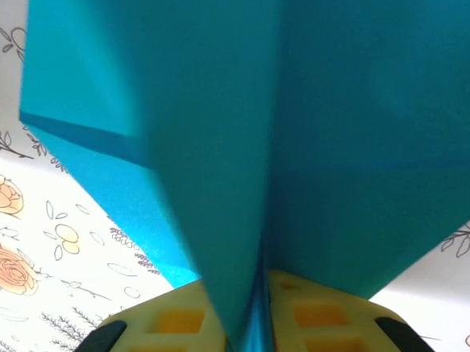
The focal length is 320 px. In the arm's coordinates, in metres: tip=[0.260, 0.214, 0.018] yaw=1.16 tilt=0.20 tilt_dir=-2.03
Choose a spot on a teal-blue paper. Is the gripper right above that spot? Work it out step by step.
Teal-blue paper: pixel (333, 138)
Going straight down, the gripper lands at: (253, 265)
Error right in the picture ≈ 0.020 m
Error up in the picture ≈ 0.045 m
Picture right, in the arm's axes = (cos(yaw), sin(yaw)) = (cos(1.16), sin(1.16)) = (0.399, 0.917)
Picture up, in the arm's axes = (-sin(yaw), cos(yaw)) = (-0.917, 0.399)
Move = error right × picture right + error up × picture up = 0.020 × (0.399, 0.917) + 0.045 × (-0.917, 0.399) = (-0.033, 0.036) m
Target = tip + move = (0.260, 0.214) + (-0.033, 0.036) = (0.227, 0.250) m
Distance to move = √((-0.033)² + 0.036²) = 0.049 m
Lined up (within 0.02 m)? 0.049 ≥ 0.02, so no
